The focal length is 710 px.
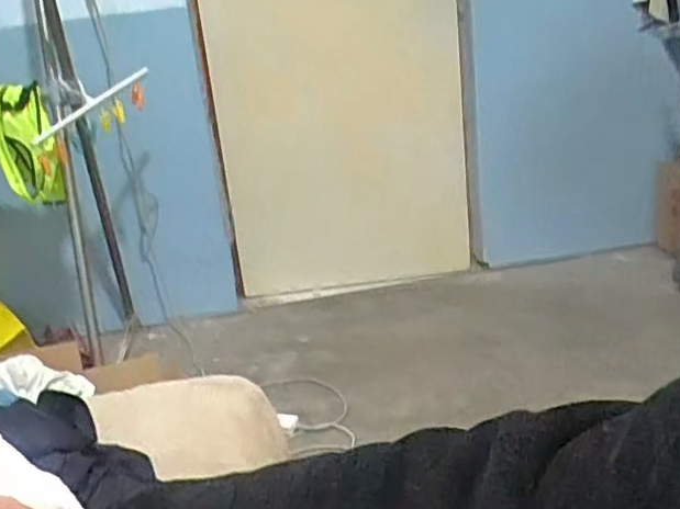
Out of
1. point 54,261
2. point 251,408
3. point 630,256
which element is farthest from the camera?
point 630,256

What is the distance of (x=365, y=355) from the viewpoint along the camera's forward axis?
1983 millimetres

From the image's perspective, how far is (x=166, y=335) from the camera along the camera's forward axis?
2.16m

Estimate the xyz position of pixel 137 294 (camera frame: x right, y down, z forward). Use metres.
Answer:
(-0.686, 0.136, 2.389)

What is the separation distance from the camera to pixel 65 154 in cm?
168.5

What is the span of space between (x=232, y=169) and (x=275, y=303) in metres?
0.43

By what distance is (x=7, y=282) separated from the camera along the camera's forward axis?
1.90m

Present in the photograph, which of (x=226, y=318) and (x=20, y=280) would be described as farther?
(x=226, y=318)

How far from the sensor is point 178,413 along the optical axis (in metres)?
1.04

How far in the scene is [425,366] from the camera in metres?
1.95

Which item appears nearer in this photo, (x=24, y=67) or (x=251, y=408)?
(x=251, y=408)

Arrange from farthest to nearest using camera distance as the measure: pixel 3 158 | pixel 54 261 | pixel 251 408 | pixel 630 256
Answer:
pixel 630 256 > pixel 54 261 > pixel 3 158 > pixel 251 408

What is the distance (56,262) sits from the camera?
184.4 centimetres

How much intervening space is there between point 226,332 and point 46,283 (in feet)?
1.75

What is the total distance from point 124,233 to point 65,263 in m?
0.43

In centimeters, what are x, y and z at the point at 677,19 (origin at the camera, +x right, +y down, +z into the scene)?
(67.6, -47.3, 144.2)

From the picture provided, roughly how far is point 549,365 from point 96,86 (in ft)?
4.77

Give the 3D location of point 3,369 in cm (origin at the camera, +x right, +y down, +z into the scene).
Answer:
(-70.8, 24.2, 147.6)

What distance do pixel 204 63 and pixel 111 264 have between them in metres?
0.66

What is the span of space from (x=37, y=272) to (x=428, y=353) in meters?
1.08

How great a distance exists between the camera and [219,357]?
80.34 inches

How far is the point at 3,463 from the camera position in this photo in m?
0.61

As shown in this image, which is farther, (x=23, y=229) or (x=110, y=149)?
(x=110, y=149)
